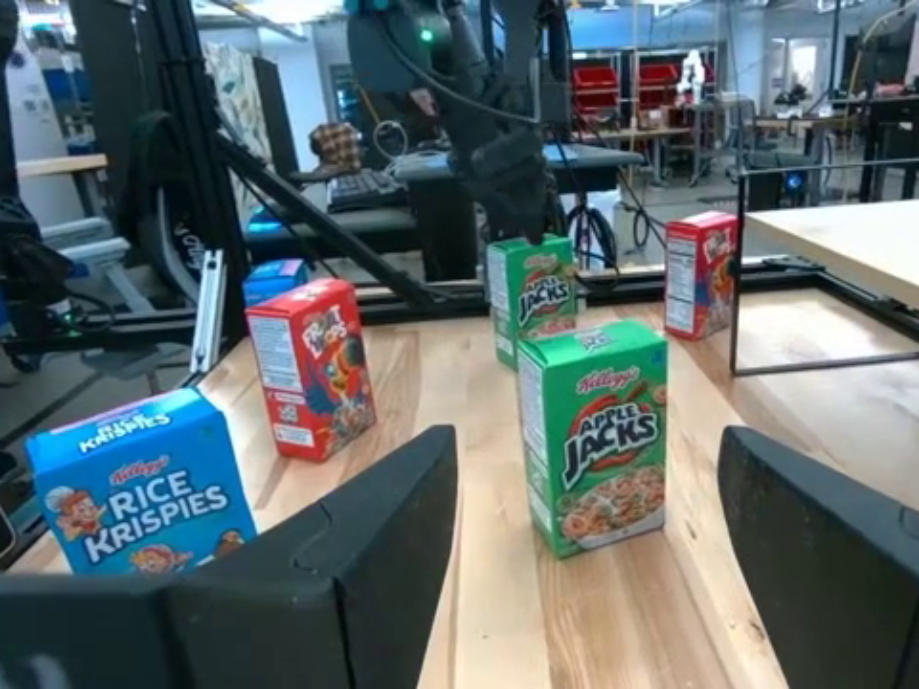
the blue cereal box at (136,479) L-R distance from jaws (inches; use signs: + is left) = 7.2
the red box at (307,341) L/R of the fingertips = left
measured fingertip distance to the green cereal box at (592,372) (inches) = 8.2
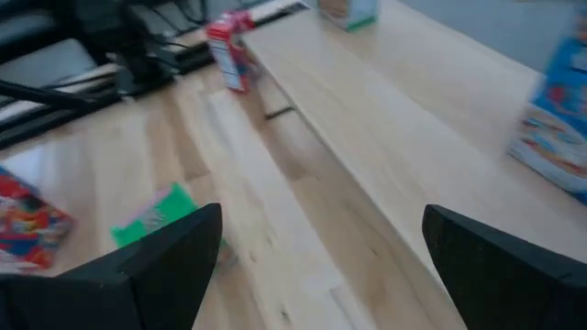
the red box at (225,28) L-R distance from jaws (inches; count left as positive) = 5.0
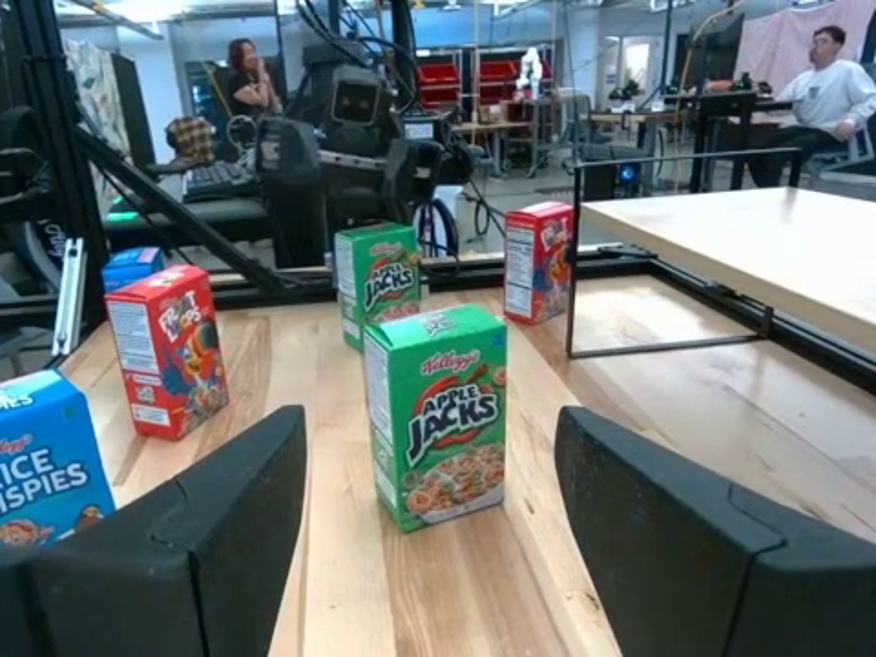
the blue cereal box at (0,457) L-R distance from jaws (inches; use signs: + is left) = 7.2
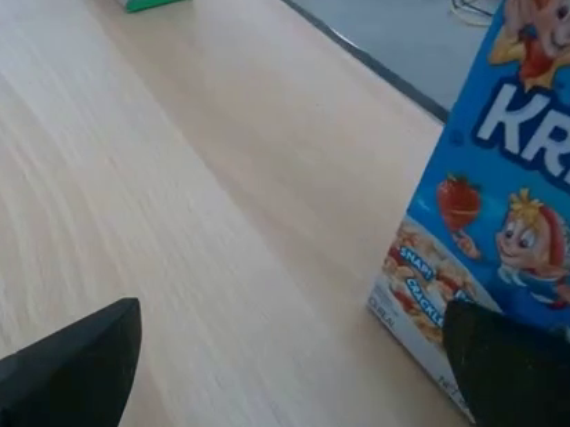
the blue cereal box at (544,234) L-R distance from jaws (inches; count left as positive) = -1.7
